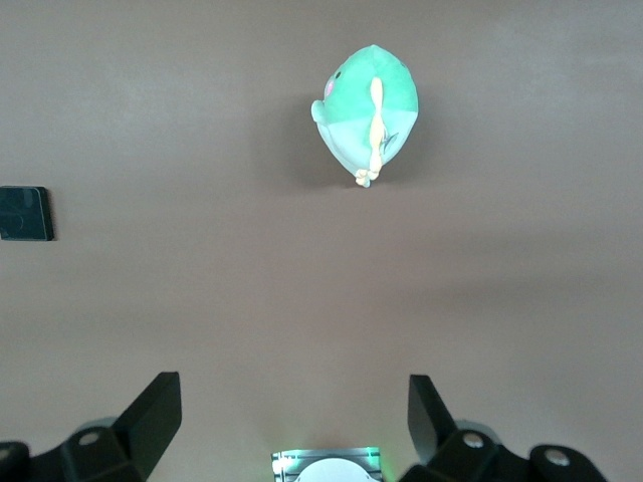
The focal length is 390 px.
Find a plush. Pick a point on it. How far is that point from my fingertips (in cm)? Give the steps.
Where the fingertips would meet: pixel (298, 384), depth ≈ 16.4 cm
Plush: pixel (365, 115), depth ≈ 39.6 cm
Forward = object depth - fingertip depth = 39.6 - 16.4 = 23.2 cm
Right of the fingertips ≈ 5.3 cm
Down from the fingertips ≈ -18.9 cm
Total distance = √(forward² + right² + down²) = √(23.2² + 5.3² + (-18.9)²) = 30.4 cm
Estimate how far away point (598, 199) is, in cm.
59.2
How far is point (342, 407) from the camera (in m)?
0.68
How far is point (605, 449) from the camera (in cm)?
69.7
